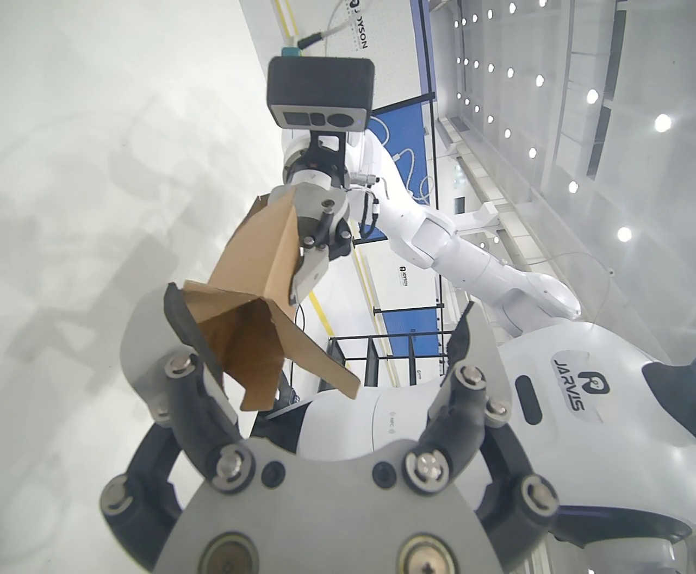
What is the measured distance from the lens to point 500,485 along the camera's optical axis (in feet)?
0.224

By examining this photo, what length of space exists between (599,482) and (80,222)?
0.577m

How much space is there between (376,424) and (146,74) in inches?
24.07

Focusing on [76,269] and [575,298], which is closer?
[76,269]

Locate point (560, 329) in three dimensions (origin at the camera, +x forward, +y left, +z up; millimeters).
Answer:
(394, -361, -60)

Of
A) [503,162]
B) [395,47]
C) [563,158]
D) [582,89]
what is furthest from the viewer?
[503,162]

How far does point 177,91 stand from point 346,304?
2.787 meters

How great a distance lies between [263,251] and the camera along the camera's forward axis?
0.499 feet

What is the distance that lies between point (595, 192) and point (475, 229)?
83.45 inches

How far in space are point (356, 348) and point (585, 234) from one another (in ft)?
12.731

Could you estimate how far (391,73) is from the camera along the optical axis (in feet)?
7.533

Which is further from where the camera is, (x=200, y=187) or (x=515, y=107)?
(x=515, y=107)

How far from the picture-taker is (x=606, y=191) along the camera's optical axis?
10.302 feet

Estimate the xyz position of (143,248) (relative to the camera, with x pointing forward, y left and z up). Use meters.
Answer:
(0.259, 0.193, 0.045)

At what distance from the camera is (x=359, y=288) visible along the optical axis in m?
3.648

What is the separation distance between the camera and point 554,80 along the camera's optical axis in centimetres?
348.2

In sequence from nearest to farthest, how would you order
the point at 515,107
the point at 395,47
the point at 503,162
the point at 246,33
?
the point at 246,33
the point at 395,47
the point at 515,107
the point at 503,162

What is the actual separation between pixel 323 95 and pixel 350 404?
1.759 feet

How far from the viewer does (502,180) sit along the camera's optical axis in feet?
17.120

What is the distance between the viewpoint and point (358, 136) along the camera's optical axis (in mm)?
295

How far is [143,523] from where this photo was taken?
0.181 feet

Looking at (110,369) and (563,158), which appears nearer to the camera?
(110,369)

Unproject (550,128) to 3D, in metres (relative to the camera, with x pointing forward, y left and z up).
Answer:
(3.838, -3.434, 2.585)
